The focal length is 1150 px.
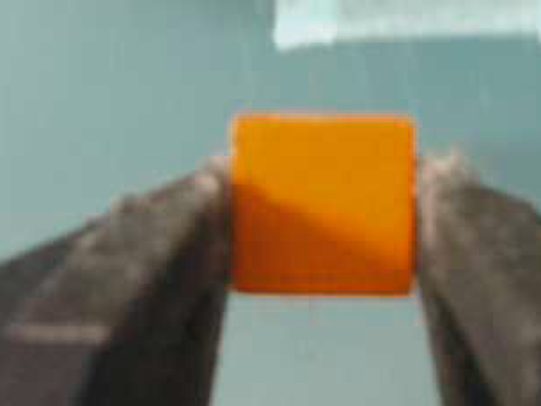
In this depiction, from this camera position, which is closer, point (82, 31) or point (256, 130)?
point (256, 130)

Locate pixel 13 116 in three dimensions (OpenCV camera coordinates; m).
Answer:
(-0.052, -0.018, 0.238)

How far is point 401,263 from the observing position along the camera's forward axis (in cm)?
15.0

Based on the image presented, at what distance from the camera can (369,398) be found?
0.244 m

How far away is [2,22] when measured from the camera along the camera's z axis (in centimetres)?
23.4

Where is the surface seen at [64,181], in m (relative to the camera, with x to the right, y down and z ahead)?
(-0.042, -0.004, 0.240)

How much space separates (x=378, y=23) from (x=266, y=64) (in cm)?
2.4

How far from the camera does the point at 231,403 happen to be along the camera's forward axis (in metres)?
0.246

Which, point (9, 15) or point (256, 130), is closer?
point (256, 130)

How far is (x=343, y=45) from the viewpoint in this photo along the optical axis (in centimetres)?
23.1

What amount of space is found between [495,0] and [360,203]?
9.3 cm

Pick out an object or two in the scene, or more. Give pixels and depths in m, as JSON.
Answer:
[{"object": "block", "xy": [323, 201], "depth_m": 0.150}]

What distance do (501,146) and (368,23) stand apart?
37 millimetres

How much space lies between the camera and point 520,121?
231 mm

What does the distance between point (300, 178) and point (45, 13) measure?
0.337 feet

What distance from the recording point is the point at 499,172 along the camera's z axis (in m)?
0.233

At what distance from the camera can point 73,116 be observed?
0.777 ft
